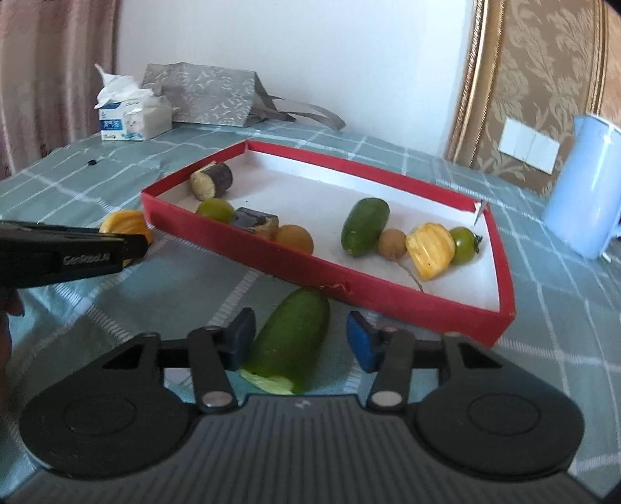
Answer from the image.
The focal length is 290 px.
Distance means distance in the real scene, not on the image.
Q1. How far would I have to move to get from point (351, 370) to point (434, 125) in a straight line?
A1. Roughly 72.5 cm

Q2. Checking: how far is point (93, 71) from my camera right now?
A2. Roughly 76.6 cm

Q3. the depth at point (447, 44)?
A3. Roughly 53.8 cm

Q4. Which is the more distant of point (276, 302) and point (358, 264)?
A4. Point (358, 264)

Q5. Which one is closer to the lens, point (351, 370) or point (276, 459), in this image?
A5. Point (276, 459)

